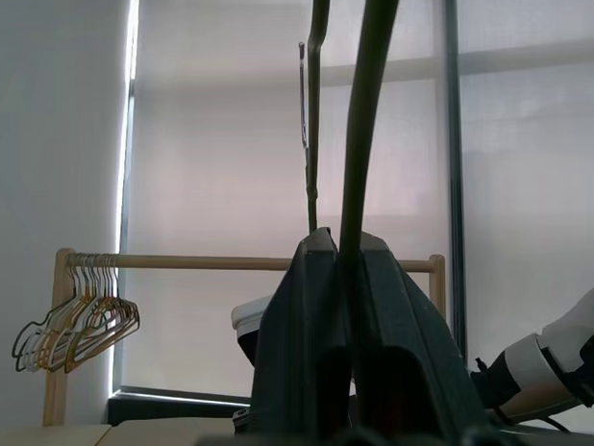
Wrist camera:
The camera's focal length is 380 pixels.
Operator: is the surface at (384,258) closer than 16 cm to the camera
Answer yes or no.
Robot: yes
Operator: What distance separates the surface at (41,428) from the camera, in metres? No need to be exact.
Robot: I'd say 0.72 m.
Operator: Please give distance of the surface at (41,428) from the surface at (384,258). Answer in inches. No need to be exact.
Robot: approx 36 in
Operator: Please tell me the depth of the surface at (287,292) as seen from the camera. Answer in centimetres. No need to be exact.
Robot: Close to 7 cm.
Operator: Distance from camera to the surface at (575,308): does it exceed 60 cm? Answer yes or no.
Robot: no
